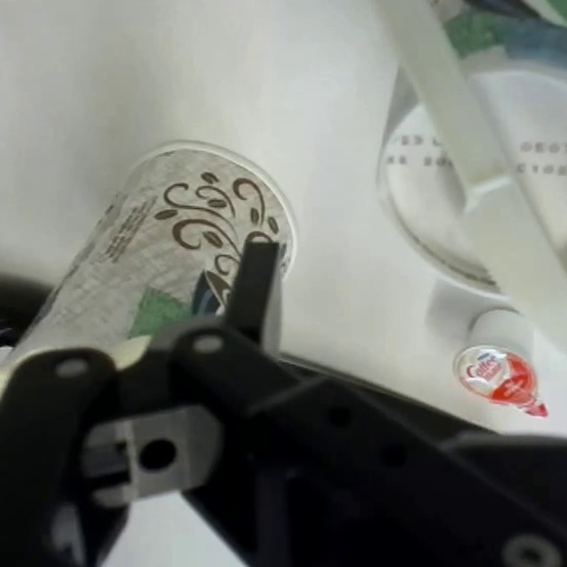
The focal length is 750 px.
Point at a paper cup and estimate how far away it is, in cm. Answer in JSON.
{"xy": [197, 205], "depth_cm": 29.9}
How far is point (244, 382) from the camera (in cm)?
10.4
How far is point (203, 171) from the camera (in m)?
0.314
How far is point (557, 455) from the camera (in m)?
0.094
